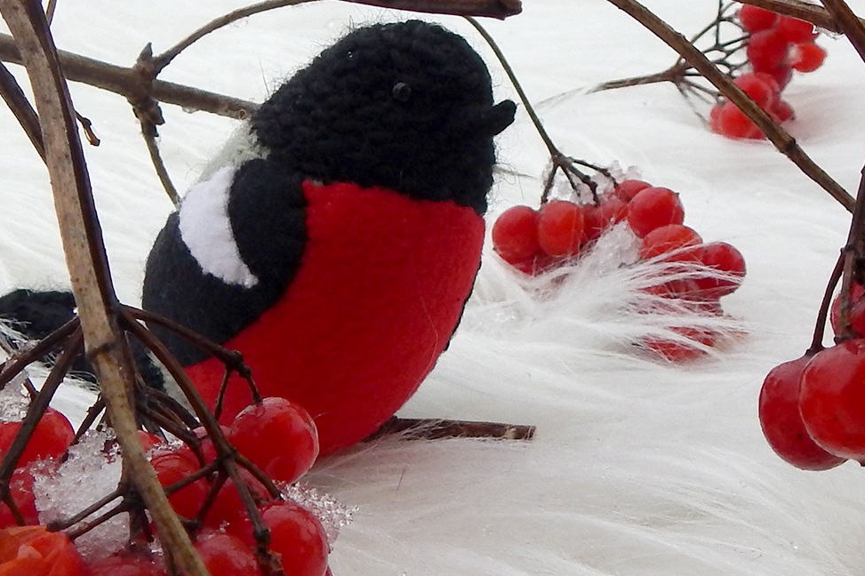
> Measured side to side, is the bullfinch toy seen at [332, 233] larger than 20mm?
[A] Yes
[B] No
A
